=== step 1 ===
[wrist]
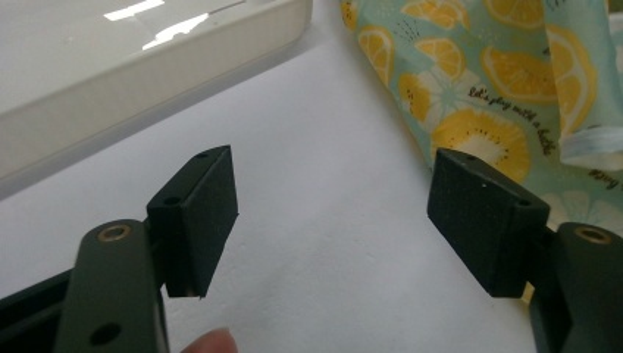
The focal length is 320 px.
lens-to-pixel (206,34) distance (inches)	7.4
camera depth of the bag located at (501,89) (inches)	6.5
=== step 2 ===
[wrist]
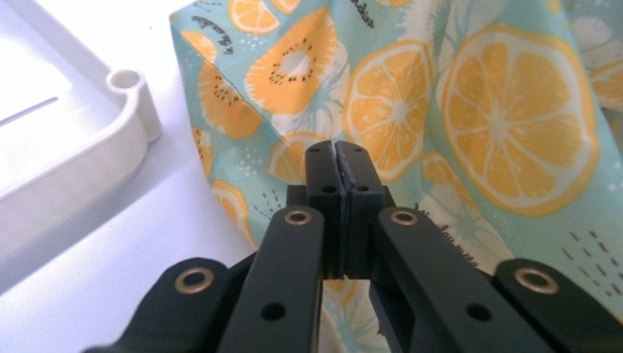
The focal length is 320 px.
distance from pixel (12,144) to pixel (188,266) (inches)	6.6
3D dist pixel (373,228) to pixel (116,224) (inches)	5.2
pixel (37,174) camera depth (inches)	4.7
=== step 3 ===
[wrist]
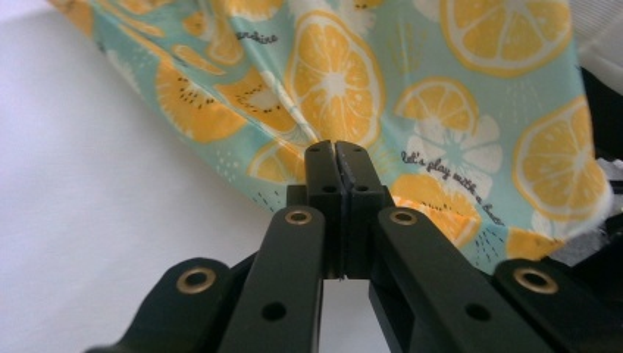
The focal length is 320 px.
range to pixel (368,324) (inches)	6.4
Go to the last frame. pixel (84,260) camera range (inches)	5.6
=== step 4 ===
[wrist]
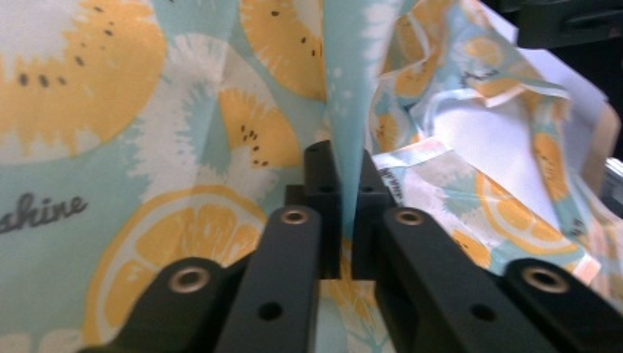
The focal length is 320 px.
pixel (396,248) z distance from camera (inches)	2.6
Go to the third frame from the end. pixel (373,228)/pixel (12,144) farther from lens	pixel (12,144)
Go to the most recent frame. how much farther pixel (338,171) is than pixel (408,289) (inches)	1.4
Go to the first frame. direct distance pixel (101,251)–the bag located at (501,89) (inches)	7.2
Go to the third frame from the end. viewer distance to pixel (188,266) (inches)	2.5
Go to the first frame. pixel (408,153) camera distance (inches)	7.7
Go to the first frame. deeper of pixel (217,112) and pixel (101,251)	pixel (217,112)
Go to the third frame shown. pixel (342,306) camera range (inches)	6.5
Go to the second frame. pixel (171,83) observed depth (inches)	8.0
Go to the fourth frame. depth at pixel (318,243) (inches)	2.6
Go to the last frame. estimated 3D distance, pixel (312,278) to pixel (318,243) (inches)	0.4
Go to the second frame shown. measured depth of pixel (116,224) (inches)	6.0
